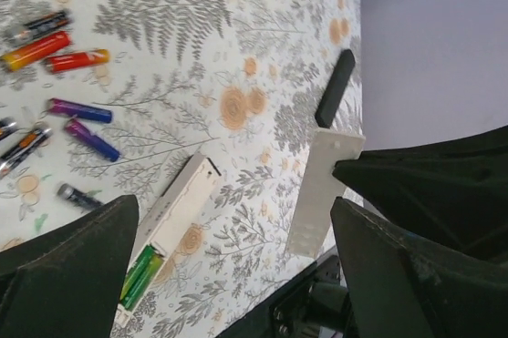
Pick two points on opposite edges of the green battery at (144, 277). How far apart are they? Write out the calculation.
True span ~ 4.3 cm
Edge pixels: (125, 307), (159, 257)
Apparent span = sqrt((159 - 125)**2 + (307 - 257)**2) = 60 px
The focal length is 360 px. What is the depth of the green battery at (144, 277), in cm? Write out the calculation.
Depth = focal length * true span / apparent span = 360 * 4.3 / 60 = 25.8 cm
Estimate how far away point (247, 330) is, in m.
0.419
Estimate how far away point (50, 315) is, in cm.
8.2
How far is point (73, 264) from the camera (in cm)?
9.3
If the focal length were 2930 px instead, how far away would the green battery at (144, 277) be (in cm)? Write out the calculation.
Depth = focal length * true span / apparent span = 2930 * 4.3 / 60 = 210.0 cm
